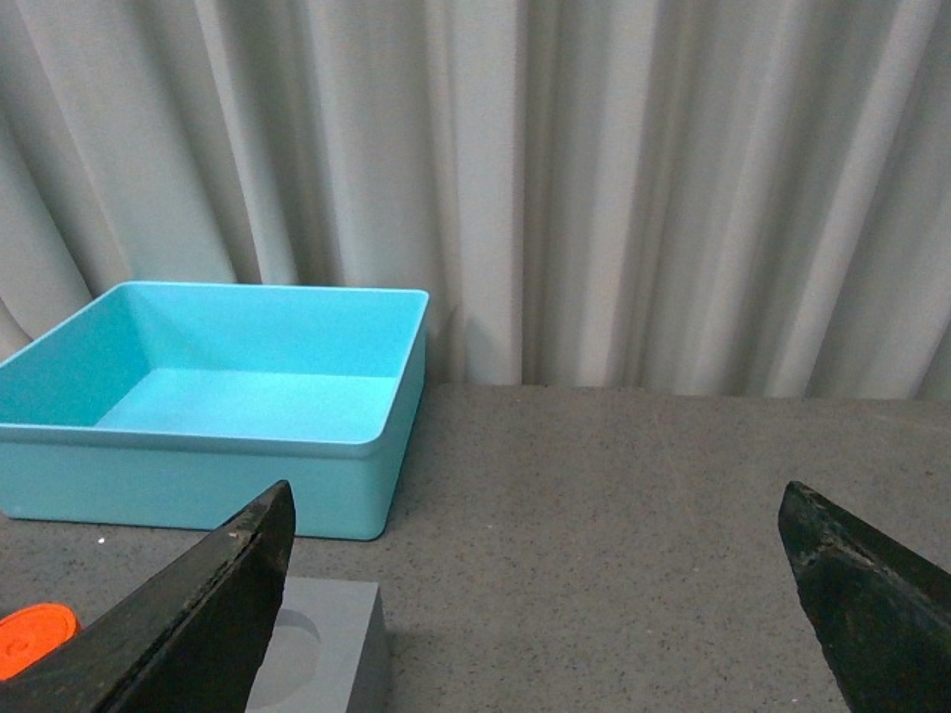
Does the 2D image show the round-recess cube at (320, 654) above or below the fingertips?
Below
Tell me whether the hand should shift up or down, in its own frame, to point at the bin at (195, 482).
Down
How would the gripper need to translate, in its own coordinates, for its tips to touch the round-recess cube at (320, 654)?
8.3 centimetres left; 19.2 centimetres down; 9.8 centimetres forward
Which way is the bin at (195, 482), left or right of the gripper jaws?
Left
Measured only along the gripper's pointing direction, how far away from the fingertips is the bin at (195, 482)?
Roughly 23.7 centimetres
